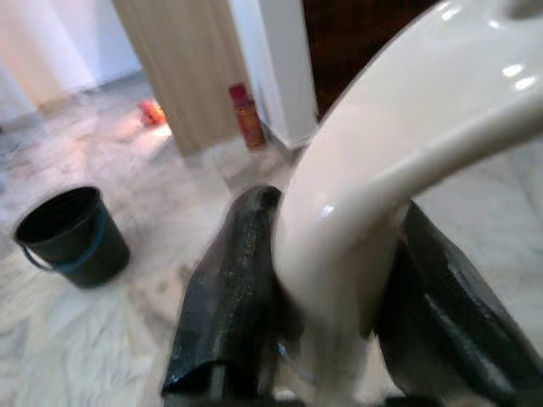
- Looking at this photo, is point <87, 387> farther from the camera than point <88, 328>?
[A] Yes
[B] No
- [B]
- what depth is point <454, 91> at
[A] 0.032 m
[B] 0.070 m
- [B]
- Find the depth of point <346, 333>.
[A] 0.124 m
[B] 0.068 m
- [B]
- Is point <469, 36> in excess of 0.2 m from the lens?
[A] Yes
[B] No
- [B]
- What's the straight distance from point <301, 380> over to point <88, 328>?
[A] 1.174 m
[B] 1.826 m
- [A]
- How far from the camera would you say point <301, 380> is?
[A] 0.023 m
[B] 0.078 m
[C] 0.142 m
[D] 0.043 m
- [B]
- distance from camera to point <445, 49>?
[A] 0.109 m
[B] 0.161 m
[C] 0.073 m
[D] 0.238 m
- [C]
